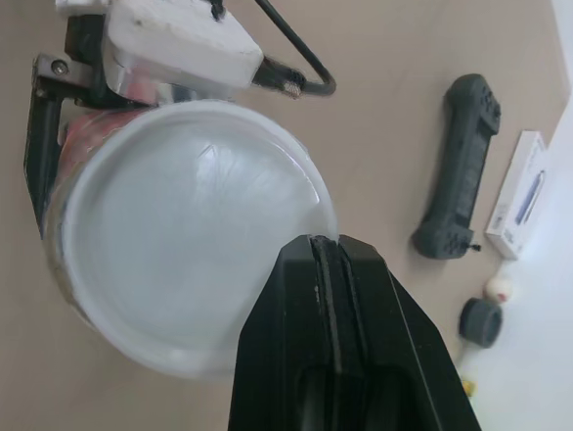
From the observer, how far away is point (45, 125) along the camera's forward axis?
16.3 cm

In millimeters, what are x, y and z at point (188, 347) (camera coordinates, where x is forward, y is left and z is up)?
(96, 24, -32)

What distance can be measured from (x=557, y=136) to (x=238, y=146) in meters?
0.745

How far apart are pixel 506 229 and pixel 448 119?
21.7 centimetres

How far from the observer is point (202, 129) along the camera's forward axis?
3.65 inches

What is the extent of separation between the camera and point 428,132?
1.376 ft

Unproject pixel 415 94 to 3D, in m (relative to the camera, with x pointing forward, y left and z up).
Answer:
(0.394, -0.132, 0.125)

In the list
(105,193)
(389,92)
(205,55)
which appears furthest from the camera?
(389,92)

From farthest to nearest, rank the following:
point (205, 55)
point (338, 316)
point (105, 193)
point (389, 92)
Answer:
point (389, 92)
point (205, 55)
point (105, 193)
point (338, 316)

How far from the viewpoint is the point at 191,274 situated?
9.8 centimetres

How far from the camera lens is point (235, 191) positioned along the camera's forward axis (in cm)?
9.9

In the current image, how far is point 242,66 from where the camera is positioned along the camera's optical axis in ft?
0.398

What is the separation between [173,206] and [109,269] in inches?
0.81

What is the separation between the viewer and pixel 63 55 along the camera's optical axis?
7.66 inches

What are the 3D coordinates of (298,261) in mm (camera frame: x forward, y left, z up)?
(76, -2, -9)

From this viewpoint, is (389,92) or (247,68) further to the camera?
(389,92)

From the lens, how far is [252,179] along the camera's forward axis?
3.92 inches

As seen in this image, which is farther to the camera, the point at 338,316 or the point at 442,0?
the point at 442,0

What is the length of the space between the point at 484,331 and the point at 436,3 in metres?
0.422

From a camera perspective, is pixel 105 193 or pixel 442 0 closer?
pixel 105 193

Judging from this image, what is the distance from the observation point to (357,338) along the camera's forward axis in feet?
0.200

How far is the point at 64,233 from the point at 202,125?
0.127 feet

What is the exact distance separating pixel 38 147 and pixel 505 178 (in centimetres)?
58.5
